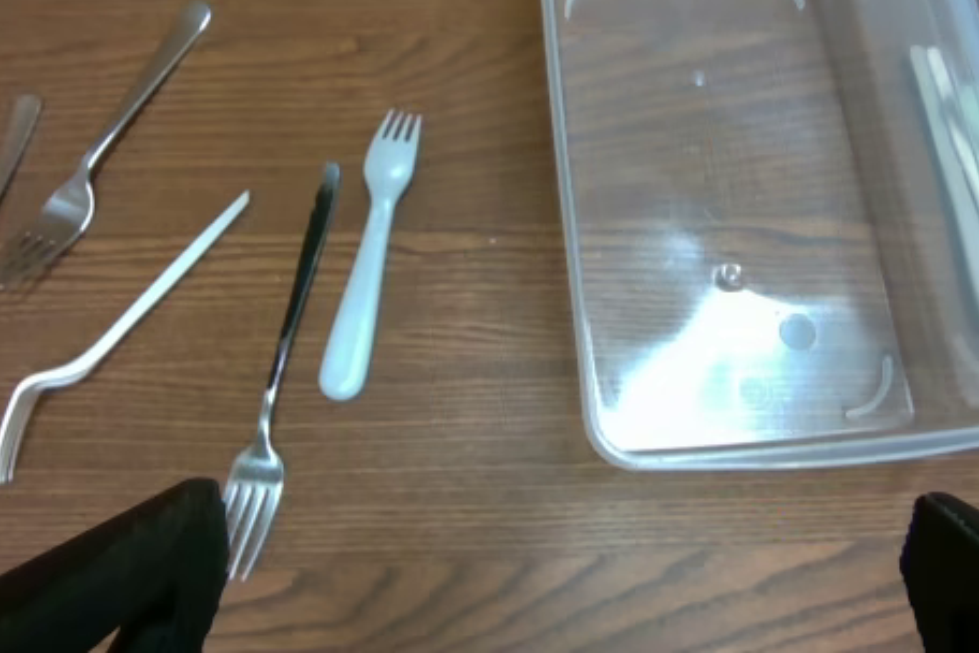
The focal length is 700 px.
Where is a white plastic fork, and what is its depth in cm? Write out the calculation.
Position in the image: (391, 151)
Edges: (336, 398), (401, 113)
Size in pixels = √((401 - 336)² + (398 - 113)²) = 292 px
Physical size ≈ 15.6 cm
Depth = focal length · physical size / size in pixels = 700 · 15.6 / 292 = 37.4 cm
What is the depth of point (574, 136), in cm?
38.4
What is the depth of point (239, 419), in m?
0.324
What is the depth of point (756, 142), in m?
0.389
